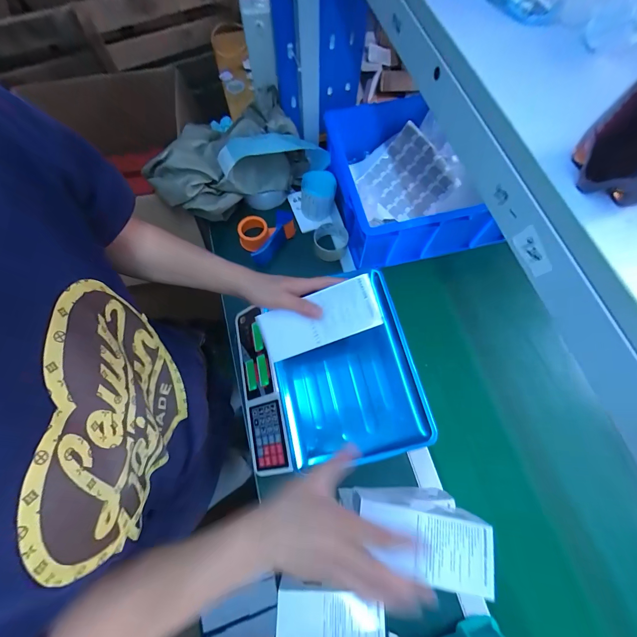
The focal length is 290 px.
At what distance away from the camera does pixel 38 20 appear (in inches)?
33.93

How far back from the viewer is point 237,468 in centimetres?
77.1

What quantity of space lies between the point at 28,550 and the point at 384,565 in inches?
10.59

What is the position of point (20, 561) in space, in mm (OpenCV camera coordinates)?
(-174, 142, 166)

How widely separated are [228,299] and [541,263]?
0.553 metres

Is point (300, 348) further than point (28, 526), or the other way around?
point (300, 348)

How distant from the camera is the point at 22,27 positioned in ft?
2.656

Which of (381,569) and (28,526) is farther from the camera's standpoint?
(381,569)

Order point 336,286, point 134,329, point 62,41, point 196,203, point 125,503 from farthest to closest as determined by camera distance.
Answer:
point 62,41 > point 196,203 > point 336,286 > point 134,329 > point 125,503

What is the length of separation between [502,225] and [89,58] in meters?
1.344

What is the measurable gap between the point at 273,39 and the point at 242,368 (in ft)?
2.611

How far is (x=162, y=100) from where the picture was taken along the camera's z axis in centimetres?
90.3

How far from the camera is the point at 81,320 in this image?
0.232m

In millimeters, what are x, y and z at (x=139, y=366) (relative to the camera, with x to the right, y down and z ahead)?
(-200, 53, 320)

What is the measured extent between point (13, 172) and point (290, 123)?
0.689 meters

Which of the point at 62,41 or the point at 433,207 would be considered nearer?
the point at 433,207

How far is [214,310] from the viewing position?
672 mm

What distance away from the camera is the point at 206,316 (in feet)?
2.228

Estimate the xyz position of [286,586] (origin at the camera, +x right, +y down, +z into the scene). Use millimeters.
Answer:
(-50, 415, 442)

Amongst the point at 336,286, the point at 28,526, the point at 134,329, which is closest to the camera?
the point at 28,526

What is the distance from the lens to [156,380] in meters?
0.344

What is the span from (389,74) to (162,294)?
0.926 m

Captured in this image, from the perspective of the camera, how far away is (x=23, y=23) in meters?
0.807
